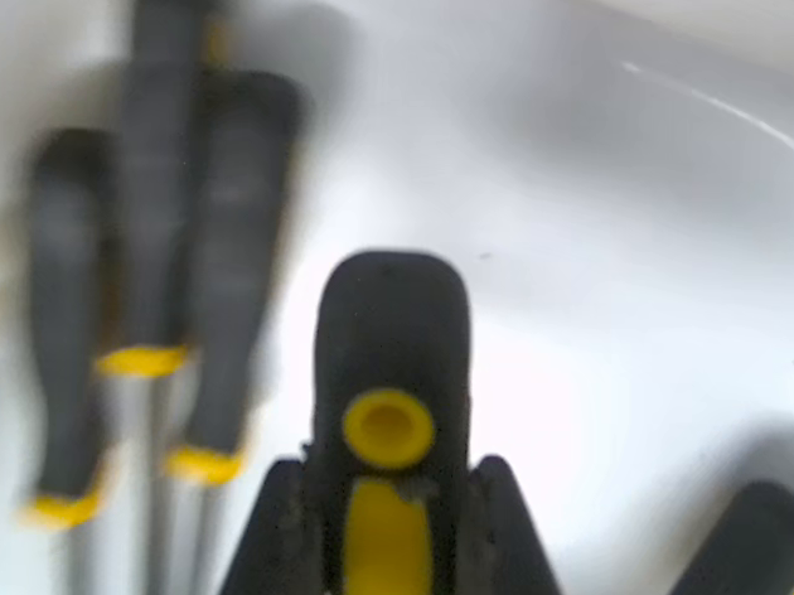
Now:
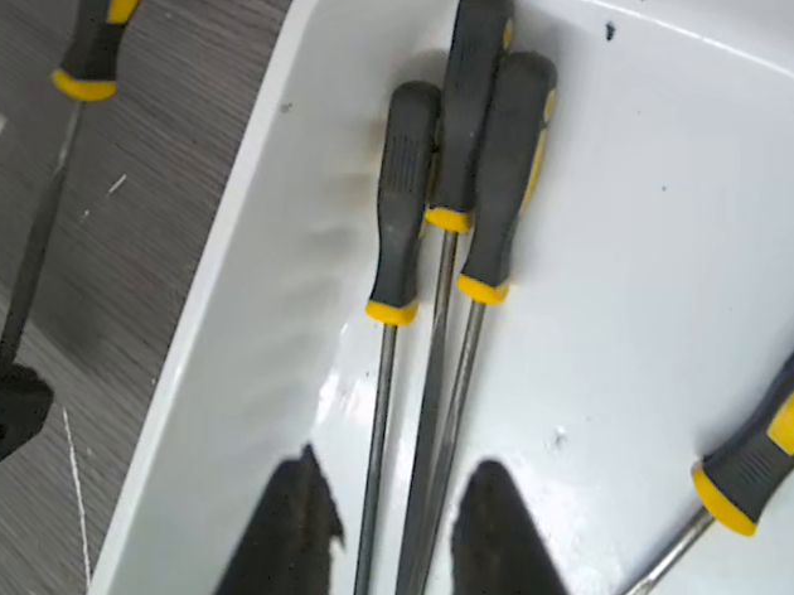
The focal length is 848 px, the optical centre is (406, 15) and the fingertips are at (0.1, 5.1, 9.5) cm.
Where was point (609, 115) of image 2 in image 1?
[402, 152]
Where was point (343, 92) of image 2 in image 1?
out of view
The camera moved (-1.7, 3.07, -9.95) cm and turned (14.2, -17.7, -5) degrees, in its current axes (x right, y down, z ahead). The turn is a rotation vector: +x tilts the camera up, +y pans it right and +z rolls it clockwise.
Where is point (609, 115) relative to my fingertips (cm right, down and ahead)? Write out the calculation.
Same point in image 1: (402, 152)
Lens distortion: small
Corrected for the turn = (402, 152) rotated by (-14.2, 17.7, 5) degrees = (660, 407)
Parallax in y = 407 − 115 = 292 px
Pixels from centre = 407 − 15 = 392 px
Depth = (focal length × move down − pixels from centre × move ahead) ÷ parallax = (848 × 3.07 − 392 × (-9.95)) ÷ 292 = (2603.36 − (-3900.4)) ÷ 292 = 6503.76 ÷ 292 = 22.3 cm
Right of the camera ≈ 5.3 cm
Down from the camera ≈ 2.4 cm
From the fingertips = (right, down, depth) − fingertips = (5.3, 2.4, 22.3) − (0.1, 5.1, 9.5) = (5.2, -2.7, 12.8) cm
Between the fingers? no
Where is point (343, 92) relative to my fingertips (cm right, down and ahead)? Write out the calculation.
Same point in image 1: out of view, so can't triangulate
Depth by eye ≈ 22.0 cm
Right of the camera = (x − centre x) × depth ÷ focal length = (343 − 406) × 22.0 ÷ 848 = -1.6 cm
Down from the camera = (y − centre y) × depth ÷ focal length = (92 − 15) × 22.0 ÷ 848 = 2.0 cm
From the fingertips = (right, down, depth) − fingertips = (-1.6, 2.0, 22.0) − (0.1, 5.1, 9.5) = (-1.7, -3.1, 12.5) cm
Between the fingers? no
